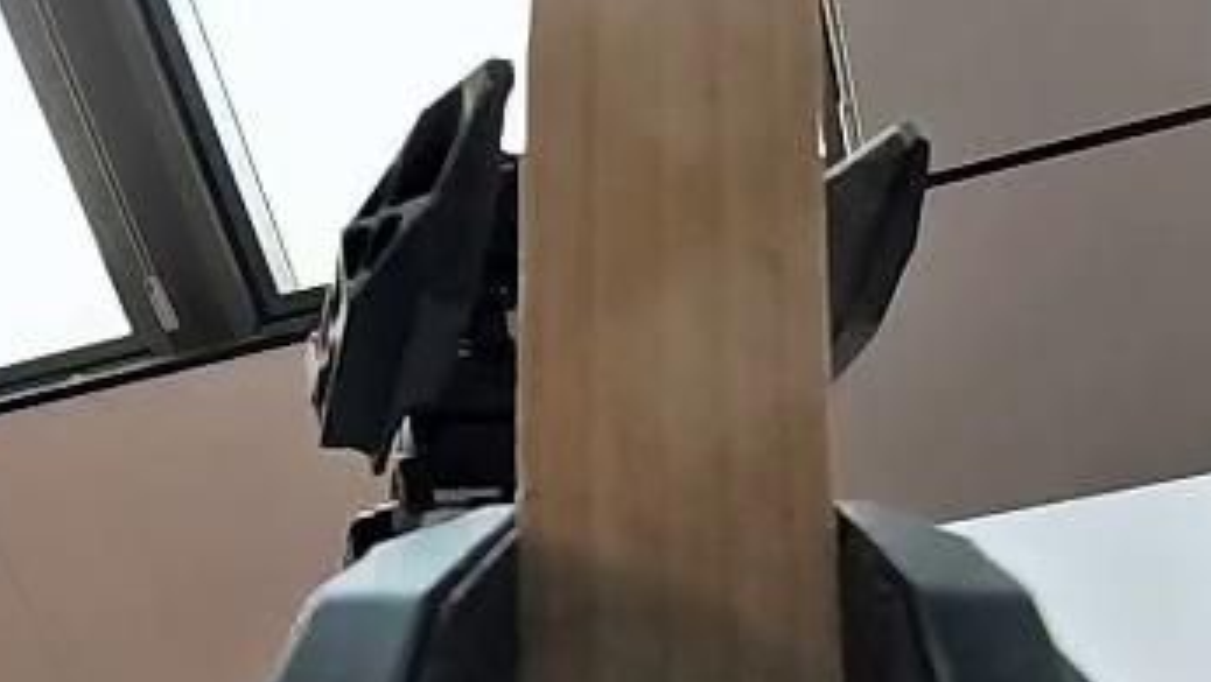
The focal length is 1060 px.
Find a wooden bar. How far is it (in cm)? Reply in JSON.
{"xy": [673, 103], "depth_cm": 10.4}
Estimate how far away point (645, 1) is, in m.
0.106
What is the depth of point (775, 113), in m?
0.104
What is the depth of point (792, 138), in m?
0.103
